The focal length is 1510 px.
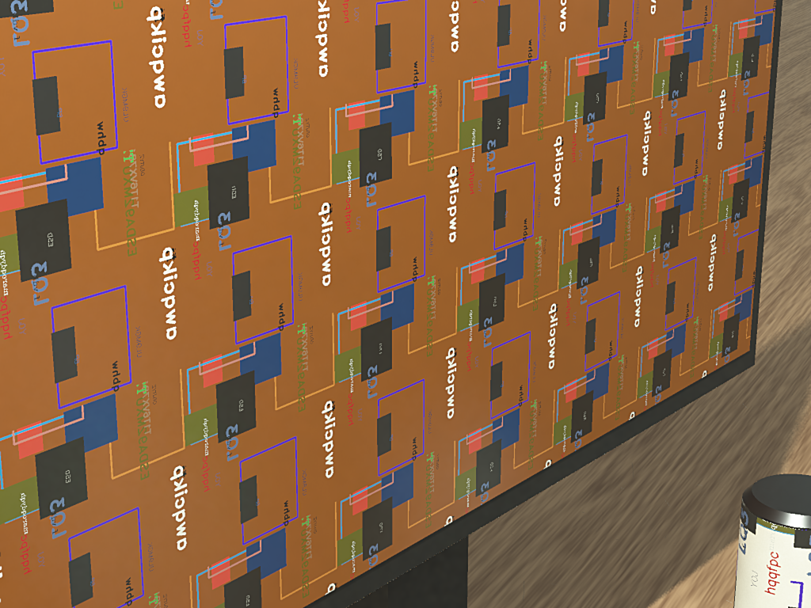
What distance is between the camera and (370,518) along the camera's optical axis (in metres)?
0.575

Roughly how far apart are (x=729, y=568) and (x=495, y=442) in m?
0.320

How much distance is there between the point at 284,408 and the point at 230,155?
0.096 m

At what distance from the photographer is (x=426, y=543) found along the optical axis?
2.002 feet

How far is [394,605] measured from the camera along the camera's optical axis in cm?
61.7

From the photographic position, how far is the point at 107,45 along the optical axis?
1.412 feet

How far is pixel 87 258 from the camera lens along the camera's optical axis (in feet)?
1.444

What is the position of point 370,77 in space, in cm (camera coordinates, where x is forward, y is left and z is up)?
(52.5, 1.2, 7.9)

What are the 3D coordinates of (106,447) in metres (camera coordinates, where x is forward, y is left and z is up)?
(0.461, 0.091, -0.044)

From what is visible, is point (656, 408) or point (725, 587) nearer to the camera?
point (656, 408)

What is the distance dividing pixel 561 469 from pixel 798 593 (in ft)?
0.386

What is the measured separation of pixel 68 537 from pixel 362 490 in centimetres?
14.1

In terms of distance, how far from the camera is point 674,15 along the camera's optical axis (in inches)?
26.96

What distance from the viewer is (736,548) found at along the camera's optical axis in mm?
922

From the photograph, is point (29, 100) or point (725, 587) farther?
point (725, 587)

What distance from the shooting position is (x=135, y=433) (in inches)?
18.47

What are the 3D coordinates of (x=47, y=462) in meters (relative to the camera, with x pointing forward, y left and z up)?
(0.443, 0.105, -0.047)

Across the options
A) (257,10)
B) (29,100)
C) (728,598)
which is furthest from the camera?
(728,598)

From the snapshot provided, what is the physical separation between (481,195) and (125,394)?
0.188m

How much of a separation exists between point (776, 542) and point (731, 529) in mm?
286

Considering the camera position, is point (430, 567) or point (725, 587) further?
point (725, 587)

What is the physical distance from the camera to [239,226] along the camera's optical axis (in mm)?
488

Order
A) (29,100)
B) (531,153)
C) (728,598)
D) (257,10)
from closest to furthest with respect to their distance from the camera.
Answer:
1. (29,100)
2. (257,10)
3. (531,153)
4. (728,598)
